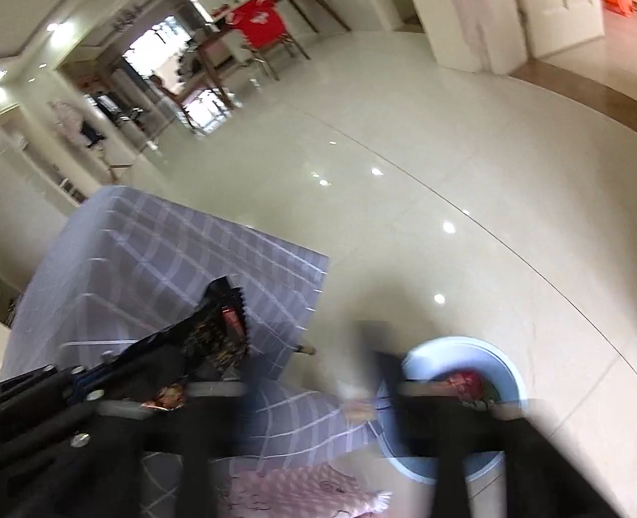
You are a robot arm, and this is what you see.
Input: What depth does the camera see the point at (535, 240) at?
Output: Approximately 705 millimetres
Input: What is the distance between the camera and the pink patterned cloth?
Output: Approximately 296 millimetres
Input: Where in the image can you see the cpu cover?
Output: No cpu cover in this image
